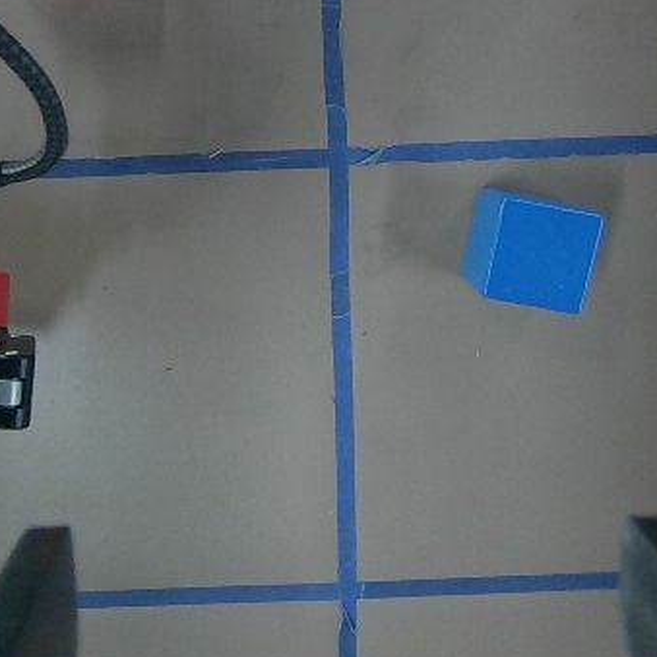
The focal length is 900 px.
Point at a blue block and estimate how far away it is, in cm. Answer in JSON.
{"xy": [531, 254], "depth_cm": 42.2}
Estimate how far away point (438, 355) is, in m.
0.479
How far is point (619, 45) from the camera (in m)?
0.459
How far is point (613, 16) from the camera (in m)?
0.457
